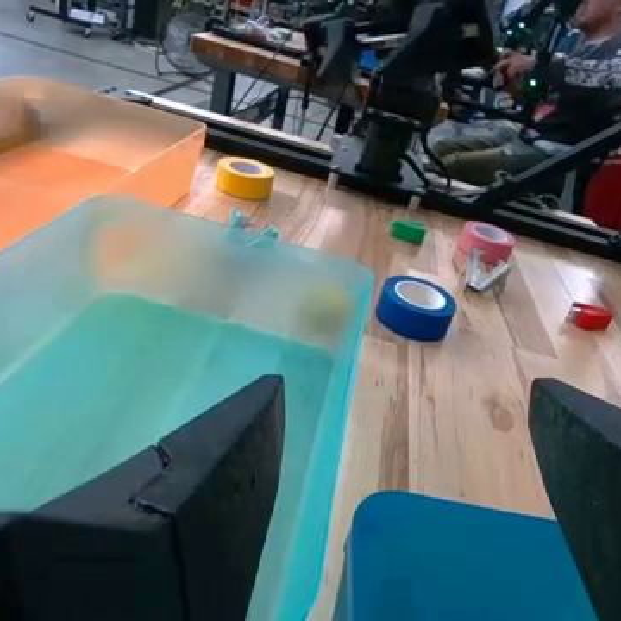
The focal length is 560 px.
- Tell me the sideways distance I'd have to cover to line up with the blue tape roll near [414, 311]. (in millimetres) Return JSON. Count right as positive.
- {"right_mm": 29}
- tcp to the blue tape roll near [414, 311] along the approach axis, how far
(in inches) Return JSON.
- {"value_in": 11.4}
